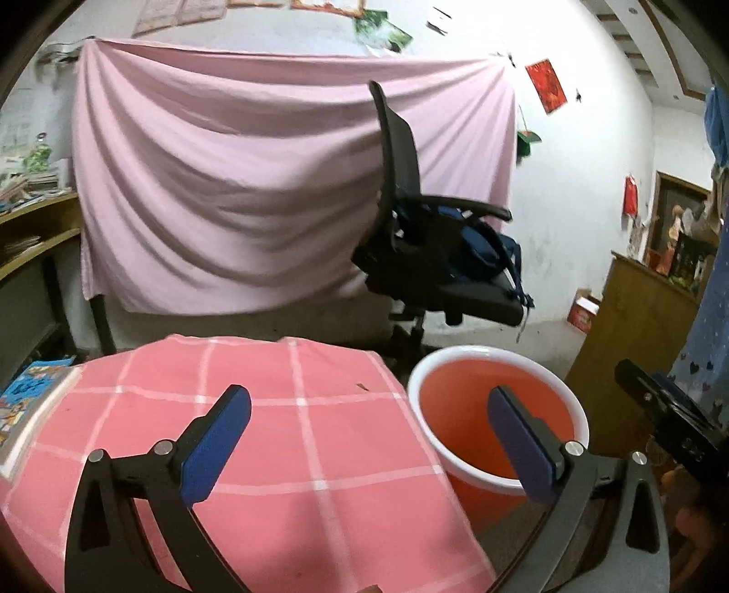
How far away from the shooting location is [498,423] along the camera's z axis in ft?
0.311

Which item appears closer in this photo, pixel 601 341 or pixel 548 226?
pixel 601 341

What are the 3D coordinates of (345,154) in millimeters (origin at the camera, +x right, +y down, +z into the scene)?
(-68, -524, 856)

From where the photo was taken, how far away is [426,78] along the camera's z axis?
2.641 feet

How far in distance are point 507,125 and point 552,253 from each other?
92.9 centimetres

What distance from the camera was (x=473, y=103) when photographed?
0.894 meters

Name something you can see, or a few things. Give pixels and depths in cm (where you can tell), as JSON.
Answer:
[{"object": "colourful book", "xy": [27, 401]}, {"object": "wooden cabinet", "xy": [638, 337]}, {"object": "pink hanging sheet", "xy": [251, 191], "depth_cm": 78.4}, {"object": "black office chair", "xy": [433, 255], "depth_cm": 55.8}, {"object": "pink checked cloth", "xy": [283, 437], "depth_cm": 21.6}]

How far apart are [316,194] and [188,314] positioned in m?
0.619

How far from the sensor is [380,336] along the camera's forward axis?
1.284 m

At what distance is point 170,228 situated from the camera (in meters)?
0.726

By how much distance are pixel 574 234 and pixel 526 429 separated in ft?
6.860

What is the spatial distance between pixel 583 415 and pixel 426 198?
0.474 m

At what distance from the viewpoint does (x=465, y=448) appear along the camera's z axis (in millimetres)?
495

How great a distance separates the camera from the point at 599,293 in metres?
2.021

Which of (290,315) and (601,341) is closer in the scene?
(601,341)

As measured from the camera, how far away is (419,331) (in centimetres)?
92.6

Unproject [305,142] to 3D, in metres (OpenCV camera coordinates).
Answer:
(-0.201, -0.551, 0.801)

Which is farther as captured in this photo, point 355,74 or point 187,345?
point 355,74
